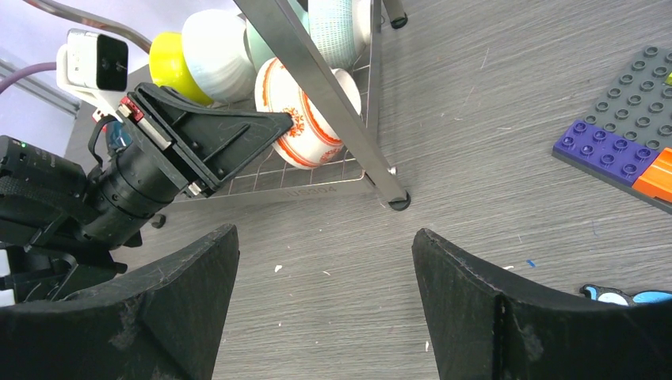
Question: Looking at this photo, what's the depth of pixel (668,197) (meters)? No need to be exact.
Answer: 0.25m

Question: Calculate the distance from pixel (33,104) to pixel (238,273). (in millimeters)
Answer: 770mm

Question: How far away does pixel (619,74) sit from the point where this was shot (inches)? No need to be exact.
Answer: 12in

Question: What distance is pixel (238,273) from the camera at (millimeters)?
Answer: 425mm

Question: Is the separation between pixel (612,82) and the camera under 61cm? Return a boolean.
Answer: true

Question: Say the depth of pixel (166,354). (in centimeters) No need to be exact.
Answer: 8cm

